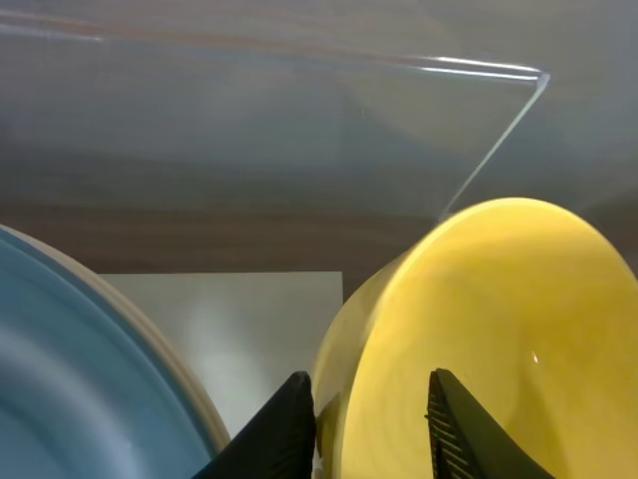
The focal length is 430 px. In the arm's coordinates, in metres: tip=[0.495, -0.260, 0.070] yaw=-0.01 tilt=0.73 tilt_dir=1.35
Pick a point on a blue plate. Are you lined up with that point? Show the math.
Blue plate: pixel (72, 410)
Where the gripper would land if lowered straight down: (337, 376)
Error right in the picture: about -0.076 m
Error up in the picture: about -0.008 m
Picture right, in the arm's axes = (cos(yaw), sin(yaw)) = (cos(-0.01), sin(-0.01)) = (1.000, -0.010)
Picture up, in the arm's axes = (-sin(yaw), cos(yaw)) = (0.010, 1.000)
Move = error right * picture right + error up * picture up = -0.076 * (1.000, -0.010) + (-0.008) * (0.010, 1.000) = (-0.076, -0.007) m
New position = tip + move = (0.495, -0.260) + (-0.076, -0.007) = (0.419, -0.267) m
Distance to move = sqrt((-0.076)^2 + (-0.007)^2) = 0.076 m
Lined up (within 0.02 m)? 0.076 >= 0.02, so no
